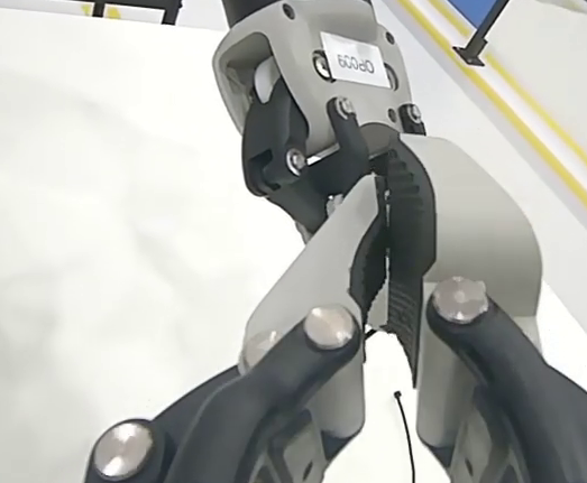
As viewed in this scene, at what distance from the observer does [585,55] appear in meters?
1.61

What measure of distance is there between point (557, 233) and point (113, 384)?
5.255ft

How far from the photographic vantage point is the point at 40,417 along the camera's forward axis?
333 mm

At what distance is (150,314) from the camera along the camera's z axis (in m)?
0.39

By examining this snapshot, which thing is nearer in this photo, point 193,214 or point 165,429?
point 165,429

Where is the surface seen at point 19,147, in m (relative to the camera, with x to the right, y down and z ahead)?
(-0.193, -0.066, 0.425)

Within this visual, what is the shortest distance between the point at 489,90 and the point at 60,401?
178.9 centimetres

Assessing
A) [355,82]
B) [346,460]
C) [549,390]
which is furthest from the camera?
[346,460]

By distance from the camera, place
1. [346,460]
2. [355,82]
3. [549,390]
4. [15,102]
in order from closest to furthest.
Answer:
[549,390] < [355,82] < [346,460] < [15,102]

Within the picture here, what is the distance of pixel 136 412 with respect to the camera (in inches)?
13.84

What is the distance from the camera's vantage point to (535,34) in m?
1.71

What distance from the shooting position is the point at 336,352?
8.3 cm

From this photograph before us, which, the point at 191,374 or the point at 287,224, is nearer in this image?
the point at 191,374

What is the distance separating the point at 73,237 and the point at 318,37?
26.9 centimetres

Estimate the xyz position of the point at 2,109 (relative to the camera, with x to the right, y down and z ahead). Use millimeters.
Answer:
(-214, -97, 439)

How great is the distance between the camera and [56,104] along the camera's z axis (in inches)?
18.17

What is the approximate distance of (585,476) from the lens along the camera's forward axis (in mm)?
62

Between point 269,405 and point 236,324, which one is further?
point 236,324

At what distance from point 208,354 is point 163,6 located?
628 millimetres

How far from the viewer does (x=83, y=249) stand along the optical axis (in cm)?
39.9

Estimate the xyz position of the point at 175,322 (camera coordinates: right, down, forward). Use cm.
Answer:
(-7.5, 5.2, 39.3)

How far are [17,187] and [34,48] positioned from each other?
15.3cm

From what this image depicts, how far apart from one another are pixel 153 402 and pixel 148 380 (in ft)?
0.04
